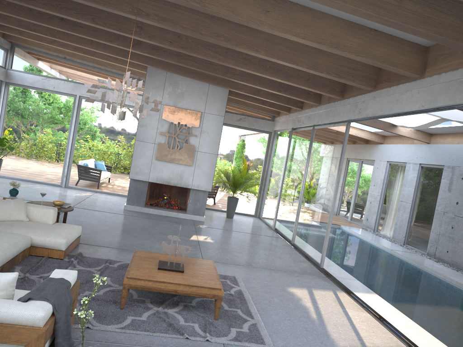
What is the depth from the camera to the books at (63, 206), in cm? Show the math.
Edges: (53, 205), (71, 205)
True span across the view ≈ 30.1 cm
Span in pixels = 71 - 53 = 18 px
Focal length ≈ 400 px
Distance = focal length · true span / span in pixels = 400 · 30.1 / 18 = 668.9 cm
